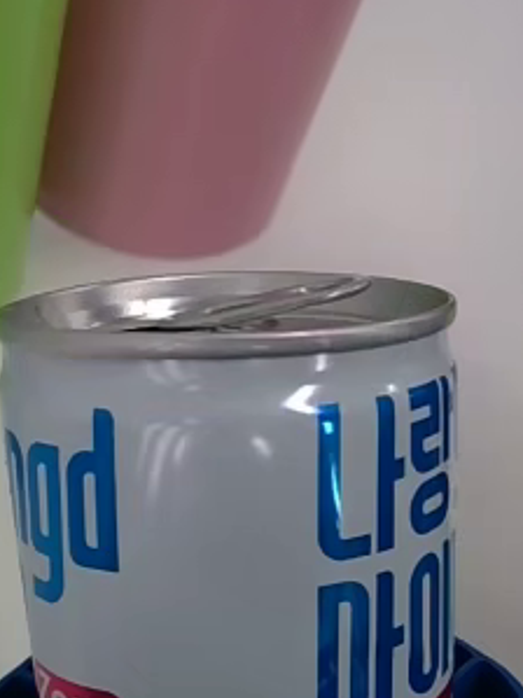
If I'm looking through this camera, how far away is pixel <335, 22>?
Around 39.4 centimeters.
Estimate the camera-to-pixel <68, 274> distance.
It's roughly 43.4 centimeters from the lens.
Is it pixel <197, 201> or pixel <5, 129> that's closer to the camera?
Pixel <5, 129>, I think.
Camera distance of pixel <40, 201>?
The camera is 45.3 centimeters from pixel <40, 201>.
